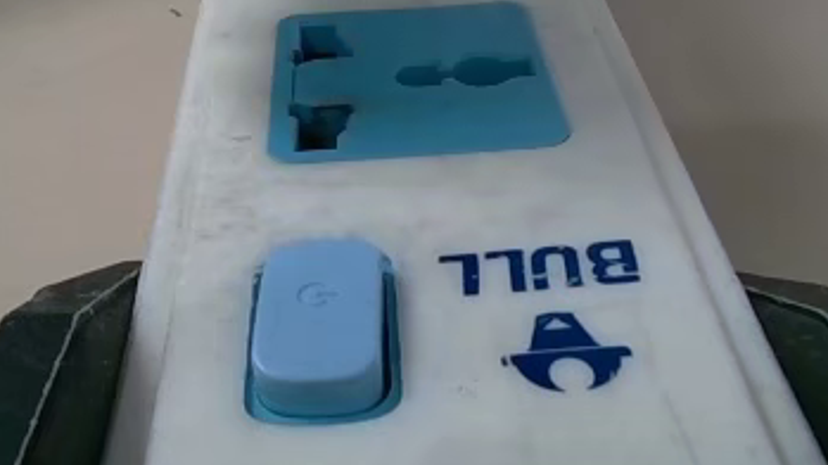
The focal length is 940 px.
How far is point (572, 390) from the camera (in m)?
0.069
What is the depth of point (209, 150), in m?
0.097
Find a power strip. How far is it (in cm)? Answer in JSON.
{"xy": [456, 423], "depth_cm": 6.8}
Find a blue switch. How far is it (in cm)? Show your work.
Position in the image: (321, 333)
Edge pixels: (252, 330), (390, 330)
Span in the image = 390 - 252 = 138 px
Actual span ≈ 1.0 cm
Distance = focal length * actual span / span in the image = 940 * 1.0 / 138 = 6.8 cm
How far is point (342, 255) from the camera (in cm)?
7.8
